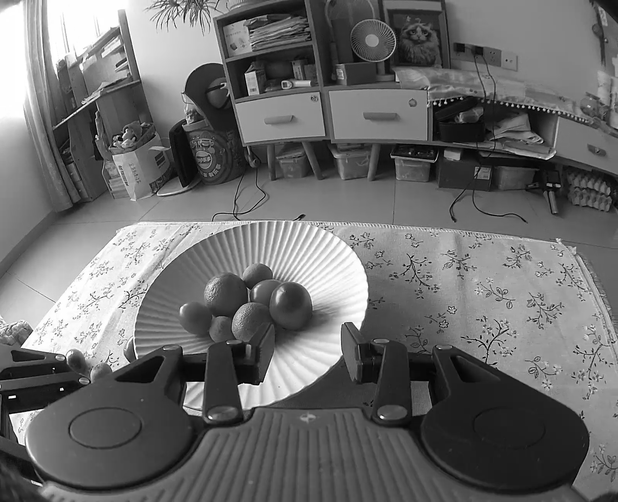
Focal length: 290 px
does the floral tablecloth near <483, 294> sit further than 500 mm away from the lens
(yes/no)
No
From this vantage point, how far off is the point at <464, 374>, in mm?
74 mm
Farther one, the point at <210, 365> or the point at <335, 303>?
The point at <335, 303>
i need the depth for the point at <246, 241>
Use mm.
306 mm
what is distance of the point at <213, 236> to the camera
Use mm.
307 mm
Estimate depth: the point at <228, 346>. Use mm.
92 mm
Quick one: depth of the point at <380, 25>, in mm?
758 mm
